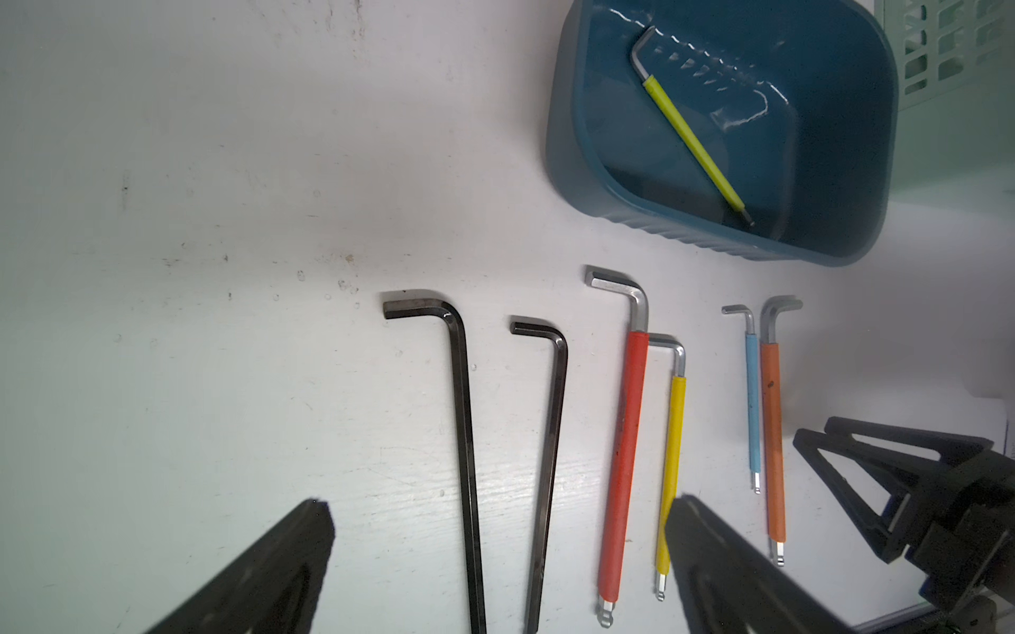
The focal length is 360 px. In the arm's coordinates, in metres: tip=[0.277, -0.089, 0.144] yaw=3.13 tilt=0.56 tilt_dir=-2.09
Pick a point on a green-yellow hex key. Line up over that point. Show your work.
Green-yellow hex key: pixel (650, 82)
Where the gripper would land: (439, 400)
Gap right in the picture ≈ 0.148 m
Gap up in the picture ≈ 0.207 m
Picture right, in the arm's axes = (cos(yaw), sin(yaw)) = (cos(3.13), sin(3.13)) = (-1.000, 0.012)
Picture up, in the arm's axes = (-sin(yaw), cos(yaw)) = (-0.012, -1.000)
Move = gap right × picture right + gap up × picture up = 0.148 × (-1.000, 0.012) + 0.207 × (-0.012, -1.000) = (-0.150, -0.205) m
Target = tip + move = (0.277, -0.089) + (-0.150, -0.205) = (0.127, -0.294) m
Distance to move = √((-0.150)² + (-0.205)²) = 0.254 m
Lined up before the move (within 0.02 m)? 0.254 ≥ 0.02, so no
